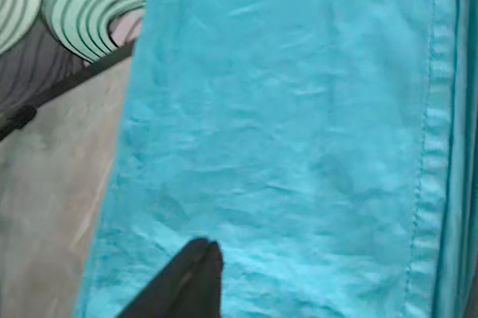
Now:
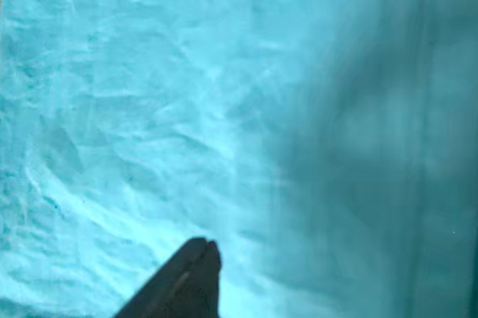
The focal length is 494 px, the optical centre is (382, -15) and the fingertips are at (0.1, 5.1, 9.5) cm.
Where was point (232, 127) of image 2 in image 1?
[312, 175]
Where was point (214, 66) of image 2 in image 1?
[300, 142]
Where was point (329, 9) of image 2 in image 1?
[372, 109]
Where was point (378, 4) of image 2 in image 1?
[399, 106]
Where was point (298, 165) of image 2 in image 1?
[352, 193]
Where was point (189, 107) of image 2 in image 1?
[278, 169]
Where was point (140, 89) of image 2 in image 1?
[238, 163]
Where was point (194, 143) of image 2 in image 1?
[282, 190]
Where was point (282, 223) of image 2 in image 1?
[340, 225]
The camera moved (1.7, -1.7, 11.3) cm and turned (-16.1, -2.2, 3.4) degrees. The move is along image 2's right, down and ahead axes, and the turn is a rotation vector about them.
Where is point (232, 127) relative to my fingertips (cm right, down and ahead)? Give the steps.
Same point in image 1: (312, 175)
Lens distortion: small
With the camera's turn undone = (312, 175) rotated by (16.1, 2.2, -3.4) degrees = (342, 30)
Disparity in x = 342 - 232 = 110 px
Pixels from centre = 342 - 382 = -40 px
Depth = (focal length * move right - pixels from centre * move ahead) / disparity = (494 * 1.7 - (-40) * 11.3) / 110 = (839.8 - (-452)) / 110 = 1291.8 / 110 = 11.7 cm
Right of the camera ~ -3.6 cm
Down from the camera ~ 3.1 cm
From the fingertips = (right, down, depth) - fingertips = (-3.6, 3.1, 11.7) - (0.1, 5.1, 9.5) = (-3.7, -2.0, 2.2) cm
Is that point where the fingertips would close? no
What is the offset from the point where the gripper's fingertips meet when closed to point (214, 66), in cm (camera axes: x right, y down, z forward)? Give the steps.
Same point in image 1: (300, 142)
Lens distortion: small
With the camera's turn undone = (300, 142) rotated by (16.1, 2.2, -3.4) degrees = (328, 2)
Disparity in x = 328 - 214 = 114 px
Pixels from centre = 328 - 382 = -54 px
Depth = (focal length * move right - pixels from centre * move ahead) / disparity = (494 * 1.7 - (-54) * 11.3) / 114 = (839.8 - (-610.2)) / 114 = 1450 / 114 = 12.7 cm
Right of the camera ~ -4.3 cm
Down from the camera ~ 1.9 cm
From the fingertips = (right, down, depth) - fingertips = (-4.3, 1.9, 12.7) - (0.1, 5.1, 9.5) = (-4.4, -3.2, 3.2) cm
Is that point where the fingertips would close? no
